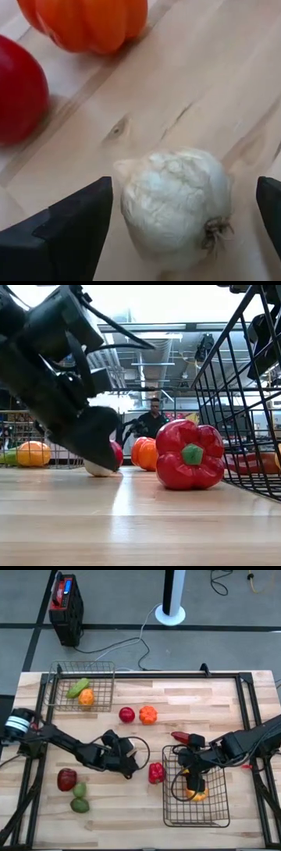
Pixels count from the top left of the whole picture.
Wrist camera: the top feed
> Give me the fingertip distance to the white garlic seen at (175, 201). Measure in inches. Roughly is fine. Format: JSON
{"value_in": 1}
